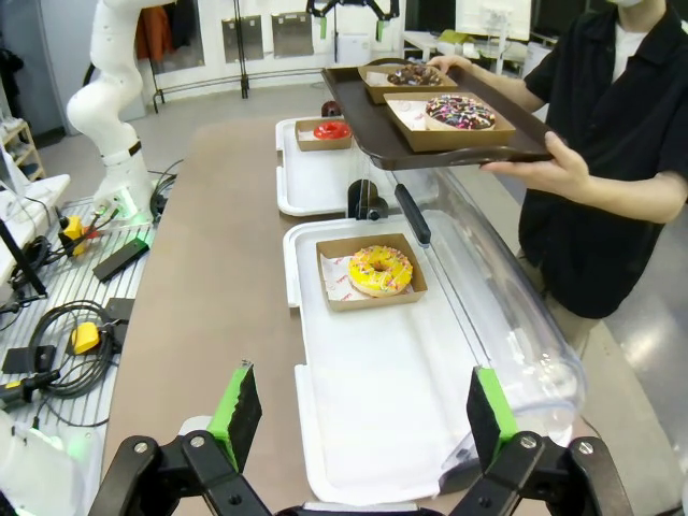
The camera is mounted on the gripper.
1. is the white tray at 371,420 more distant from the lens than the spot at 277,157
no
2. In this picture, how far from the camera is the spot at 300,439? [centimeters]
~41.3 cm
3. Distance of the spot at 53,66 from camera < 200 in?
yes
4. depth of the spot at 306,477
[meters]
~0.379 m
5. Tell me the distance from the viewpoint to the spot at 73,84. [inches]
~126.7 in
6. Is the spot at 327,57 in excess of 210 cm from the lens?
yes
